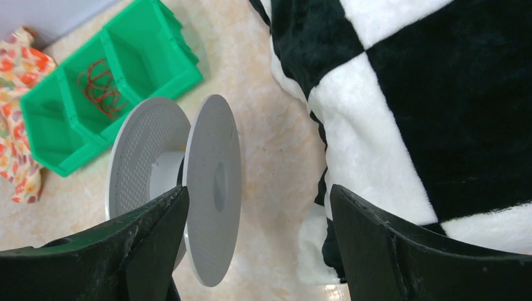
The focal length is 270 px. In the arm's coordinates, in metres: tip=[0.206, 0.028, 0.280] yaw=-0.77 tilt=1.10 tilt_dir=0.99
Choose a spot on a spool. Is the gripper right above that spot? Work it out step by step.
Spool: pixel (165, 152)
Going straight down, the gripper lands at: (322, 200)
Error right in the picture ≈ -0.146 m
Error up in the picture ≈ 0.048 m
Picture right, in the arm's axes = (cos(yaw), sin(yaw)) = (cos(-0.77), sin(-0.77)) = (0.718, -0.696)
Picture up, in the arm's axes = (-sin(yaw), cos(yaw)) = (0.696, 0.718)
Move = error right × picture right + error up × picture up = -0.146 × (0.718, -0.696) + 0.048 × (0.696, 0.718) = (-0.071, 0.136) m
Target = tip + move = (0.206, 0.028) + (-0.071, 0.136) = (0.135, 0.164) m
Distance to move = √((-0.071)² + 0.136²) = 0.153 m
Lined up (within 0.02 m)? 0.153 ≥ 0.02, so no
